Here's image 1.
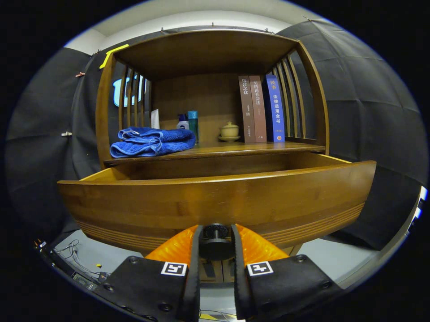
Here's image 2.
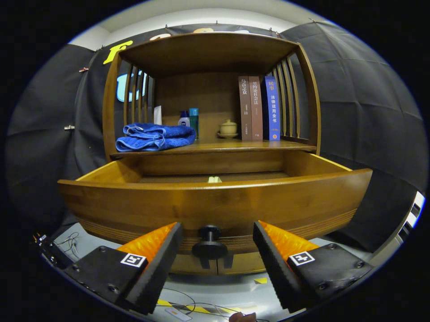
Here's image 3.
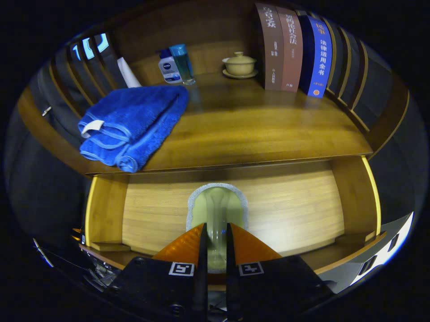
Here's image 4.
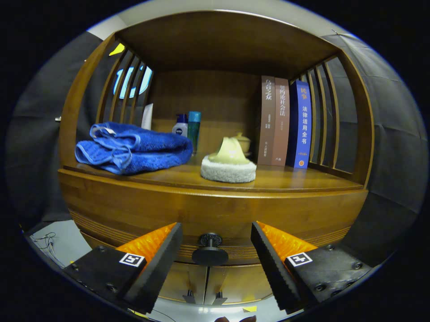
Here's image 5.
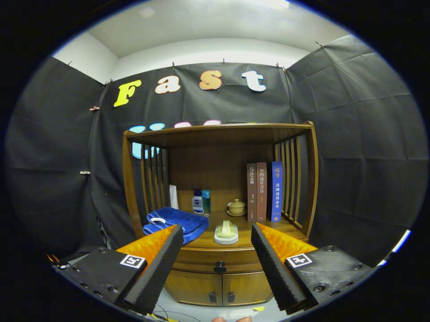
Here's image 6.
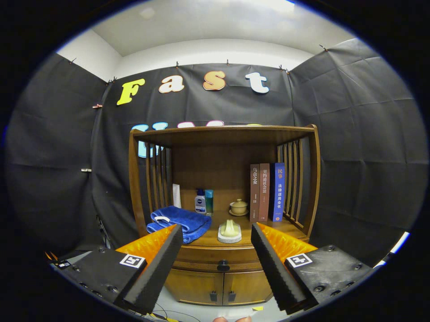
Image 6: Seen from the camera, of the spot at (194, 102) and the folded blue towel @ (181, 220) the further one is the spot at (194, 102).
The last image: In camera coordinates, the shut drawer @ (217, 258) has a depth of 35.4 cm.
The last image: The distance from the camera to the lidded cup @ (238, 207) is 60.8 cm.
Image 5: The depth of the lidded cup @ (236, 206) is 59.8 cm.
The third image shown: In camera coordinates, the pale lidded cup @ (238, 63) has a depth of 25.6 cm.
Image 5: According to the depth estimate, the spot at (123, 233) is 102.8 cm from the camera.
